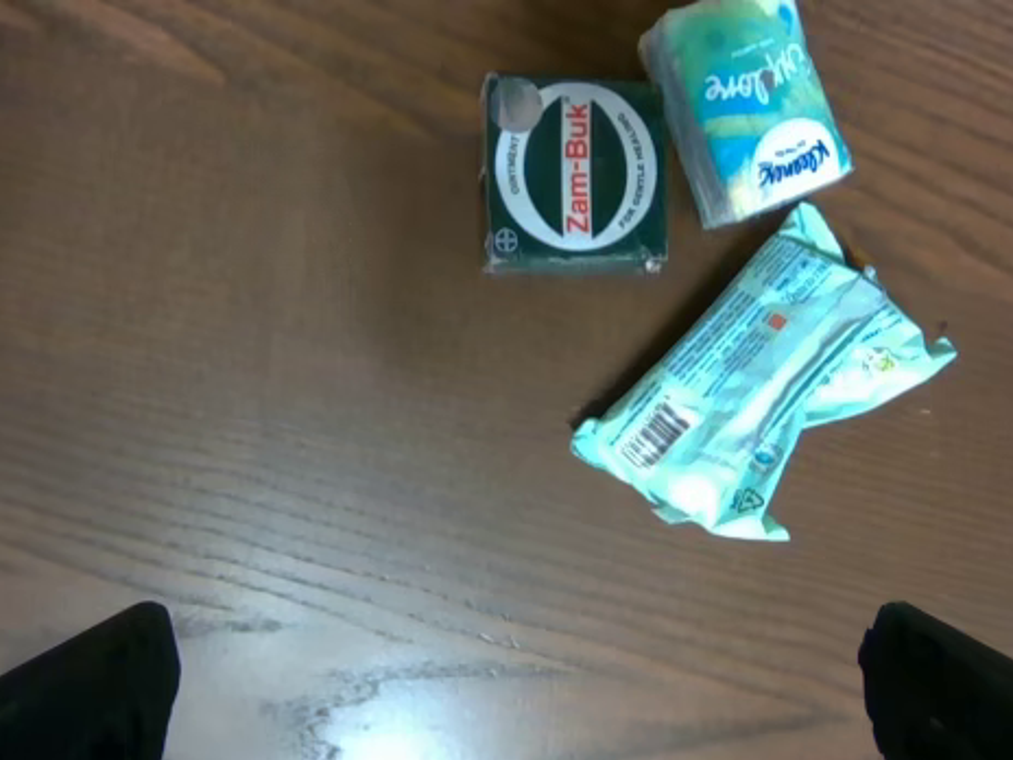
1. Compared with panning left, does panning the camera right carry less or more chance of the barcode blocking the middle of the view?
More.
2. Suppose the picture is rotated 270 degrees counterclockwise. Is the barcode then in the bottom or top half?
Bottom.
